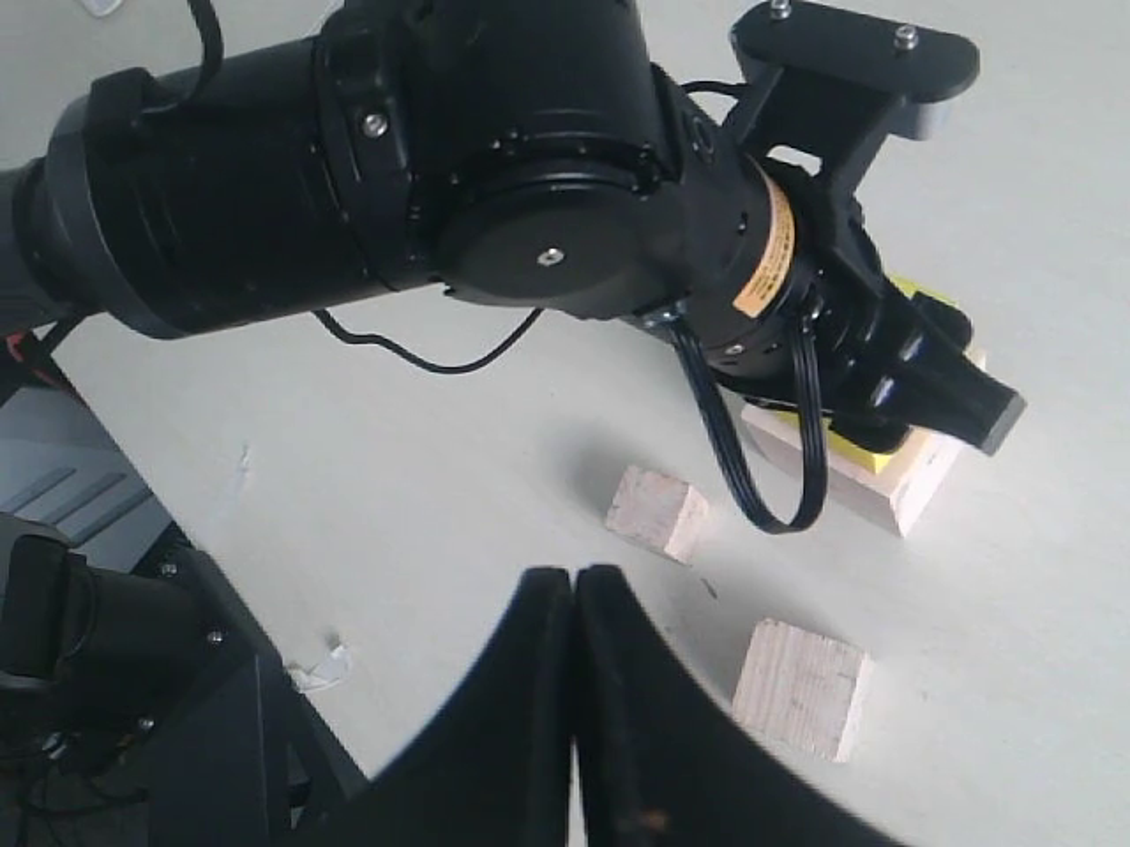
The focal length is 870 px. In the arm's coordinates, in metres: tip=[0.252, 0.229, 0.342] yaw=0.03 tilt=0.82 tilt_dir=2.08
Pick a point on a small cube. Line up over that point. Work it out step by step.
Small cube: at (802, 687)
Spot straight below the gripper: (869, 691)
Gap right in the image ≈ -0.027 m
Gap up in the image ≈ 0.002 m
Image right, in the arm's axes = (cos(yaw), sin(yaw)) = (cos(0.03), sin(0.03)) = (1.000, 0.030)
Image up, in the arm's axes = (-sin(yaw), cos(yaw)) = (-0.030, 1.000)
Move = gap right × image right + gap up × image up = -0.027 × (1.000, 0.030) + 0.002 × (-0.030, 1.000) = (-0.027, 0.001) m
Target = tip + move = (0.252, 0.229) + (-0.027, 0.001) = (0.225, 0.230) m
Distance to move = √((-0.027)² + 0.001²) = 0.027 m
Lined up before the move (within 0.02 m)? 0.027 ≥ 0.02, so no
